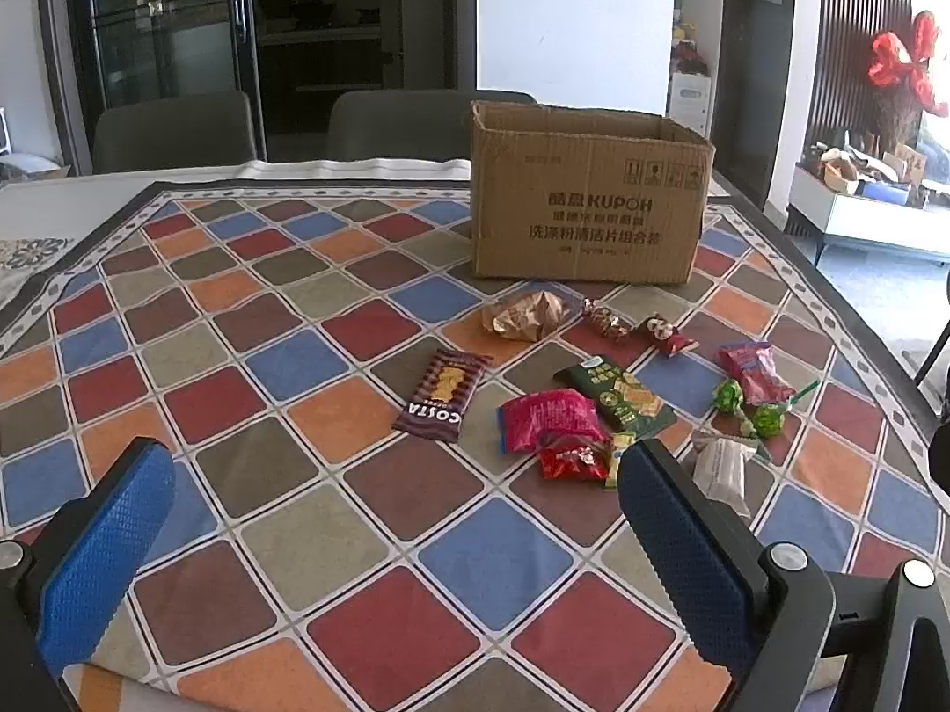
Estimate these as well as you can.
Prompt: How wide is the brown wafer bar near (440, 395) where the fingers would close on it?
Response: 40 millimetres.

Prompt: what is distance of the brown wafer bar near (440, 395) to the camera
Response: 382 millimetres.

